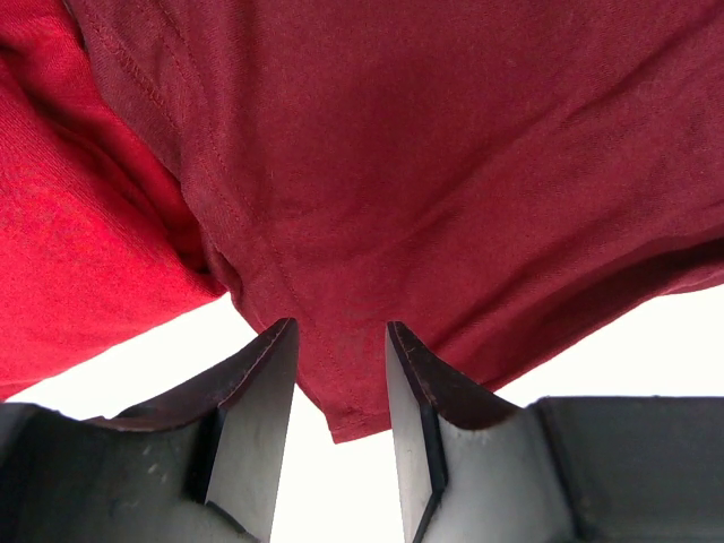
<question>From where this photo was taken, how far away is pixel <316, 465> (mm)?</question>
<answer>274 mm</answer>
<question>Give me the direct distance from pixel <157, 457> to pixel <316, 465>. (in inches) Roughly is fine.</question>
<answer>10 in</answer>
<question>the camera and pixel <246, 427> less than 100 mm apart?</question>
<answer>yes</answer>
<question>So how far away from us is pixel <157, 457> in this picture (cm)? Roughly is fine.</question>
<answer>5 cm</answer>
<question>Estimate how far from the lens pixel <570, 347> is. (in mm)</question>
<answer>212 mm</answer>
